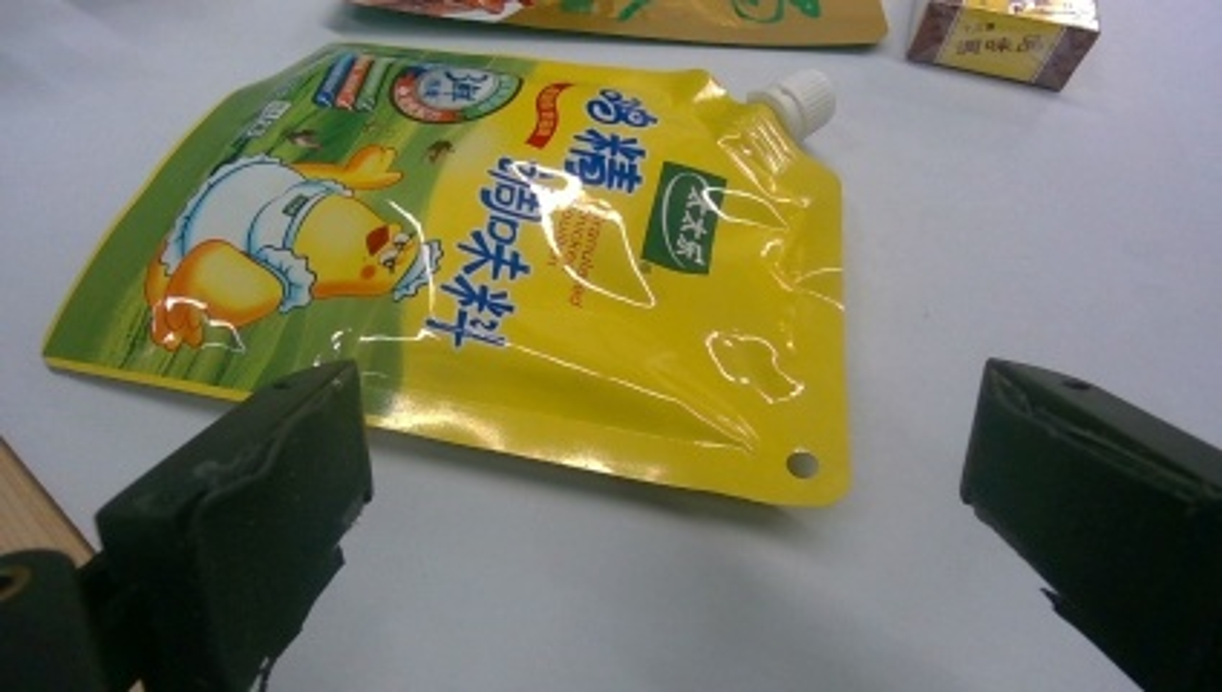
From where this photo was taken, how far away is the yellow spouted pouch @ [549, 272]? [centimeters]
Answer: Close to 16.0 centimeters.
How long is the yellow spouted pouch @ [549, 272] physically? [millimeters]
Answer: Maybe 201 millimeters.
